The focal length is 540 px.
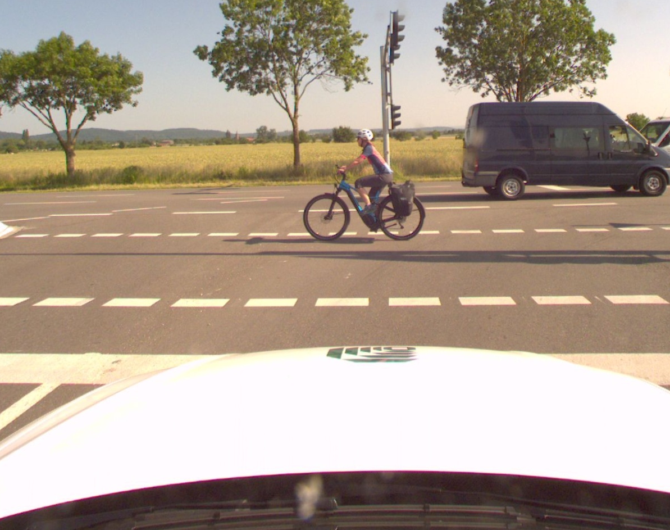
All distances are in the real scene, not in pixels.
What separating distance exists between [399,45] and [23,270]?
17365 millimetres

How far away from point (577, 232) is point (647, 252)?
1.56 m

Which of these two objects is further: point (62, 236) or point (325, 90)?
point (325, 90)

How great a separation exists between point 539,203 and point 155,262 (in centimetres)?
920

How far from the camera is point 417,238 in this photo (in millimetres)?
8546

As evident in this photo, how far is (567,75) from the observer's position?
27.9 m

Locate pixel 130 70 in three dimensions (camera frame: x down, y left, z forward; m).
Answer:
(-12.95, 13.88, 35.97)

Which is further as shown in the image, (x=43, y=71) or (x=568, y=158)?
(x=43, y=71)

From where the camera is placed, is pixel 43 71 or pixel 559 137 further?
pixel 43 71

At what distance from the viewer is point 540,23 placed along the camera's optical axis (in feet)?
101

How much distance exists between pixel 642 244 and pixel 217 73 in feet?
90.7

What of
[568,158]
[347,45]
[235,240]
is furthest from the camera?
[347,45]

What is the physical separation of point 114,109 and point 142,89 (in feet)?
8.05

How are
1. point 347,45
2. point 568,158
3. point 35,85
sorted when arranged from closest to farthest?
point 568,158, point 347,45, point 35,85

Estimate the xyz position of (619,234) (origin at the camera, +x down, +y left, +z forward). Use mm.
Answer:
(-465, -4479, 8416)

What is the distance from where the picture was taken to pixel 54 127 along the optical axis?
113 feet

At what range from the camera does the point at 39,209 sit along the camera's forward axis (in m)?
15.2

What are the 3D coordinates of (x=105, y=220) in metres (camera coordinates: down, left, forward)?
(-0.97, 4.85, 11.97)

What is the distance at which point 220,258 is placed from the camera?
757cm

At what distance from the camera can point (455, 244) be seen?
26.3 ft

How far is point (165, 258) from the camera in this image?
301 inches

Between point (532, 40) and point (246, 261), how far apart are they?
3340 cm

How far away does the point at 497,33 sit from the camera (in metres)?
29.8
